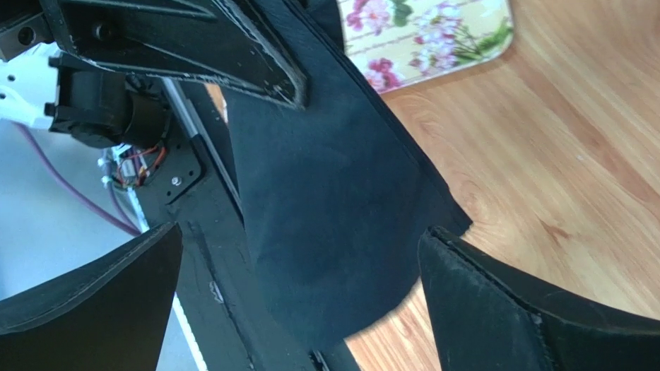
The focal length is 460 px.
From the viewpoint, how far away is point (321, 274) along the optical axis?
0.580 ft

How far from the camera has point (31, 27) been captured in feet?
0.46

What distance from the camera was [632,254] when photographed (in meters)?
0.34

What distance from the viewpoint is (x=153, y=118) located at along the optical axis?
0.52 meters

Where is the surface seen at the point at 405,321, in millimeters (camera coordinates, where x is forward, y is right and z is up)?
(404, 65, -119)

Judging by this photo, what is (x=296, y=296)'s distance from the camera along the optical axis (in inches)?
7.41

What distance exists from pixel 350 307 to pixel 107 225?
50.3cm

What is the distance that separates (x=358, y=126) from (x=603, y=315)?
3.24 inches

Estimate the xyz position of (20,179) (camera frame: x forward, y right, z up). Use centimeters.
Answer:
(68.3, -48.8, 0.9)

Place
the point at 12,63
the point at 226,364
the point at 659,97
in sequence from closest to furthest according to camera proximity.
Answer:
the point at 659,97, the point at 12,63, the point at 226,364

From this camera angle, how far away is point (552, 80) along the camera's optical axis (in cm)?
37.8

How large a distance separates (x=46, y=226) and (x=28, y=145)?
0.477 feet

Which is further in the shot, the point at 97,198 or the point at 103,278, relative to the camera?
the point at 97,198

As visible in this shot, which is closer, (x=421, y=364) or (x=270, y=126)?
(x=270, y=126)

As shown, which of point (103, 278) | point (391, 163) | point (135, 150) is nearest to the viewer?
point (103, 278)

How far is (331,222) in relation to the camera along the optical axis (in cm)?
16.4

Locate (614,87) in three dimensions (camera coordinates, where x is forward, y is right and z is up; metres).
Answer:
(0.358, 0.216, 0.075)

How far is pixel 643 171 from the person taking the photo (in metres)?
0.34

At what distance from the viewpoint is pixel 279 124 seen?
152mm

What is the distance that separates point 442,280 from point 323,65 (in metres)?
0.07

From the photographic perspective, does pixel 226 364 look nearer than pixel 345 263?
No

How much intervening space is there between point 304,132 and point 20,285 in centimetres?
69.8

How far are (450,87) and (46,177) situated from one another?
1.934 feet
